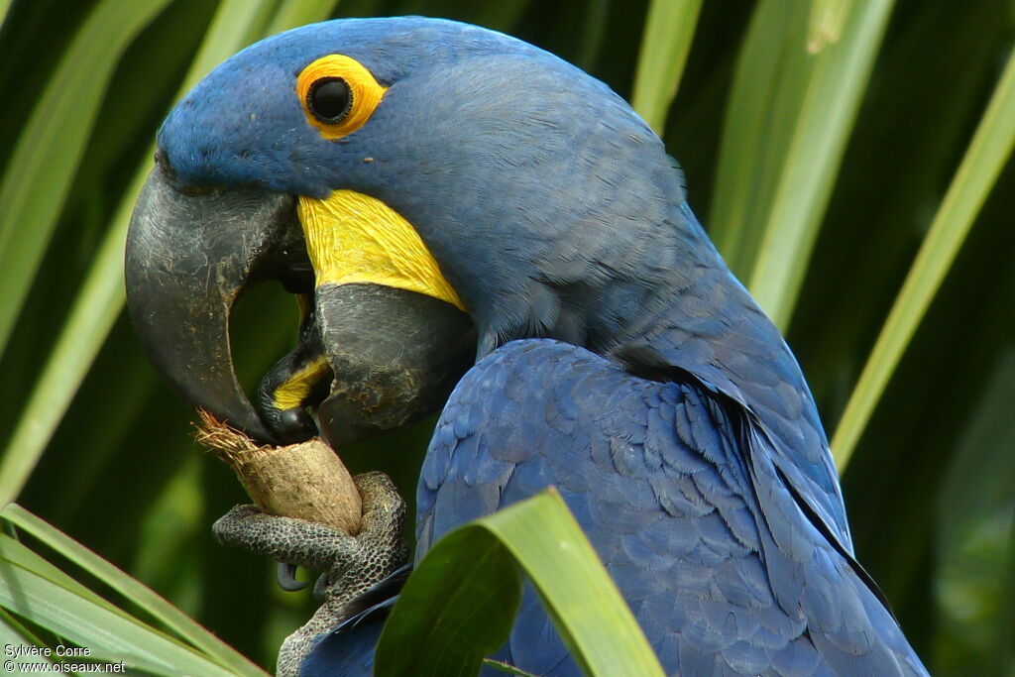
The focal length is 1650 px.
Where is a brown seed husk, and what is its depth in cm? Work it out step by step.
Pixel: (287, 476)
Endpoints: (196, 425), (361, 512)
Size in the image = sqrt((361 - 196)^2 + (512 - 425)^2) = 187 px
True size: about 5.3 cm
Distance from the camera = focal length * true size / size in the image = 1650 * 5.3 / 187 = 46.8 cm
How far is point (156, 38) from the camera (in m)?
0.621
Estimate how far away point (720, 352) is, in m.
0.497
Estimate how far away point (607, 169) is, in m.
0.497
